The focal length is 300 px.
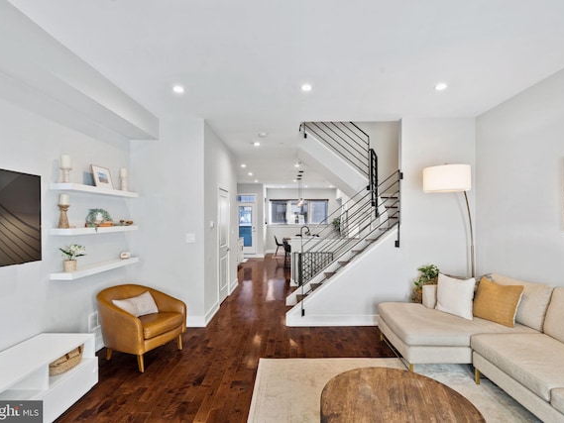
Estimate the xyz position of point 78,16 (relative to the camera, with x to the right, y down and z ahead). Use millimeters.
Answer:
(-1375, -1324, 2054)

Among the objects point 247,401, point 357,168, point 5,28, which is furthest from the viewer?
point 357,168

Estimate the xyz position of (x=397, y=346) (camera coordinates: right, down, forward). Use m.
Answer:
(1.19, 1.38, 2.99)

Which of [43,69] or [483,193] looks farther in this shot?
[483,193]

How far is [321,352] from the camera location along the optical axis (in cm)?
332

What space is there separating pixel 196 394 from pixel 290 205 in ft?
33.7

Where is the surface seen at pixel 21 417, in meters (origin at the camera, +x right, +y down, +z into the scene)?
(-1.74, 1.38, 2.04)

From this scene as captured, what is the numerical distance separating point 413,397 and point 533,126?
3.04 meters

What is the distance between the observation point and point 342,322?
163 inches

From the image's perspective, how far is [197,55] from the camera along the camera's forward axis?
254cm

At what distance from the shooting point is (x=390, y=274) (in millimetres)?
4058

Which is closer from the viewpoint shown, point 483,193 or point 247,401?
point 247,401

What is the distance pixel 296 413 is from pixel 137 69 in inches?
128

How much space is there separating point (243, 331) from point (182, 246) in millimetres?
1418

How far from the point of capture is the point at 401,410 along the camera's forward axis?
167 cm

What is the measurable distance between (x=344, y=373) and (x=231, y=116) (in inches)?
129

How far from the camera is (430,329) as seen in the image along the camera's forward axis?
9.13 ft

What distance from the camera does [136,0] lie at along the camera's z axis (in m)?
1.90

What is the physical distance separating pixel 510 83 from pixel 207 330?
4.59 m

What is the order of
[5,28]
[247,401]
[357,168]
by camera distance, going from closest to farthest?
[5,28] → [247,401] → [357,168]

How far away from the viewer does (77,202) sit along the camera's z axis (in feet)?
10.4

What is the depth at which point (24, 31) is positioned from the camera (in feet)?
6.86

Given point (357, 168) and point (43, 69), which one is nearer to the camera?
point (43, 69)
